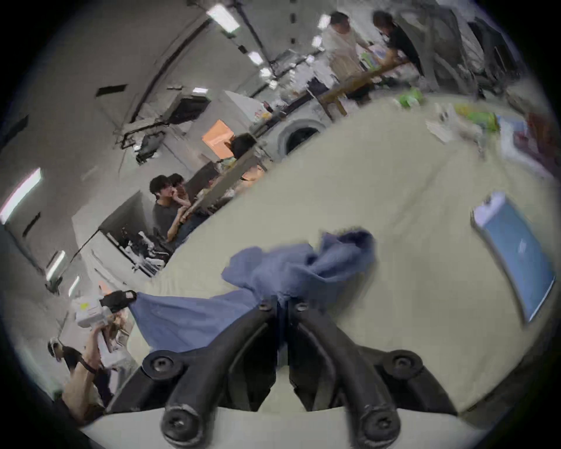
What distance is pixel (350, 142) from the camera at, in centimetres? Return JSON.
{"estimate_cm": 47.3}

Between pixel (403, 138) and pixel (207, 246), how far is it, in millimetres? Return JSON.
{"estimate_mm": 789}

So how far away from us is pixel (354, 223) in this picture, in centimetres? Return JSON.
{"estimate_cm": 24.2}

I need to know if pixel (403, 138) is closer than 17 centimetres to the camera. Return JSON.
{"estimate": false}

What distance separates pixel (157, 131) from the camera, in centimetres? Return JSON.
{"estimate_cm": 426.3}

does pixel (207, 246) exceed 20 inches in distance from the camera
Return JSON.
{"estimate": true}

